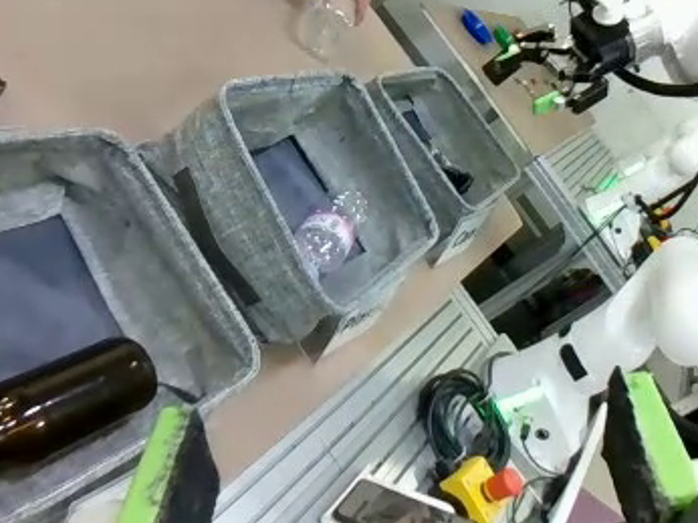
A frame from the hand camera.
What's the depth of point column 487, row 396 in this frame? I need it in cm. about 107.2 cm
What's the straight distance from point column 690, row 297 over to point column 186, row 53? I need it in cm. about 70.3 cm
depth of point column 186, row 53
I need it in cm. about 77.7 cm
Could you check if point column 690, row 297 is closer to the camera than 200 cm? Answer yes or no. yes
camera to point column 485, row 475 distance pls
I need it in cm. about 91.5 cm
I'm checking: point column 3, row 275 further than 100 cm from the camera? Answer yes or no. no
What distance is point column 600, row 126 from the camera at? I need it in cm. about 320.5 cm
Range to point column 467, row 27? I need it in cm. about 221.2 cm
